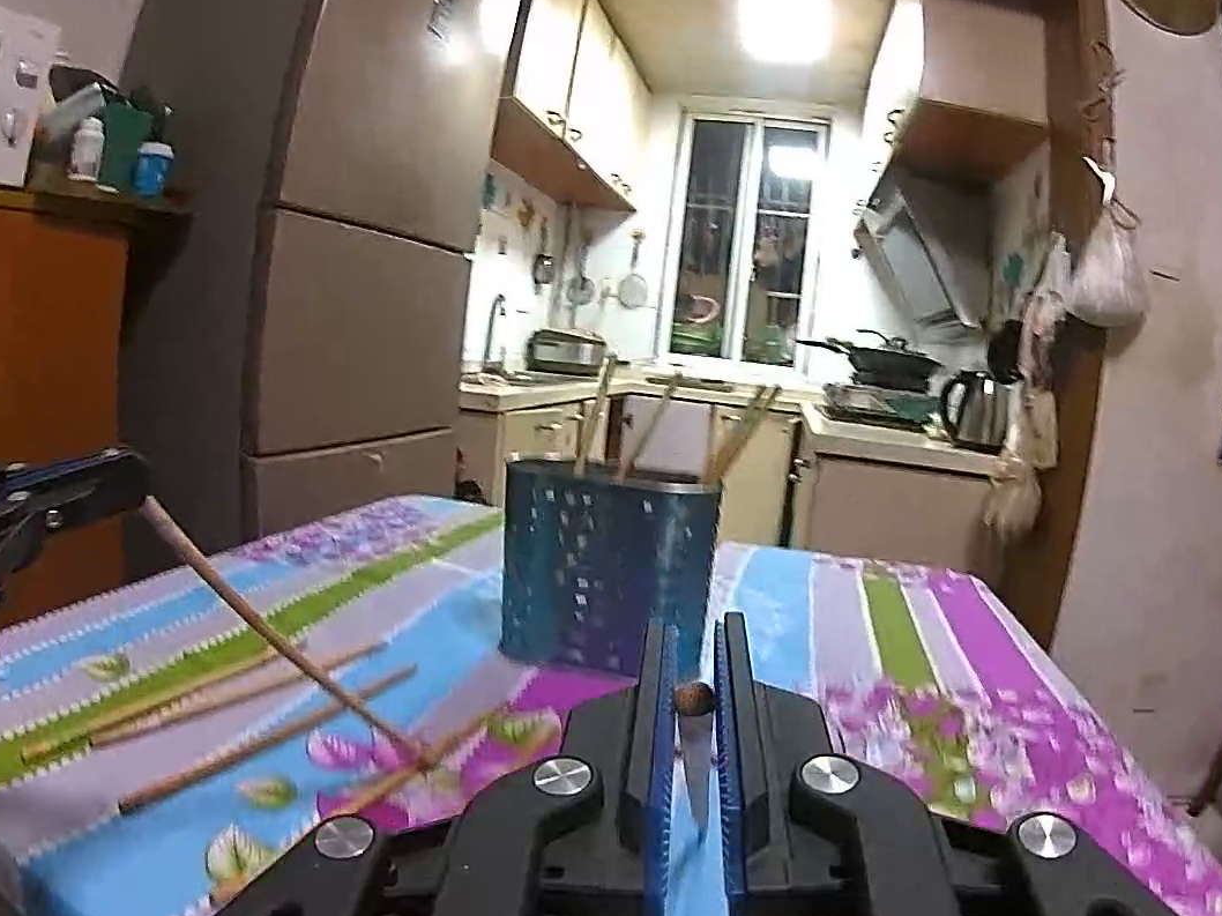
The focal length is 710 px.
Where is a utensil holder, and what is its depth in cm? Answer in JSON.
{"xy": [605, 557], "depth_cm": 46.4}
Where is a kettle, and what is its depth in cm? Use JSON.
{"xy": [977, 421], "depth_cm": 175.3}
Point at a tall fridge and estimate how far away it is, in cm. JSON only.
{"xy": [322, 45], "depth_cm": 80.1}
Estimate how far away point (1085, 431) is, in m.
1.332
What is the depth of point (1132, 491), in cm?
132.3
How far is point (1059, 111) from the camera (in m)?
1.428
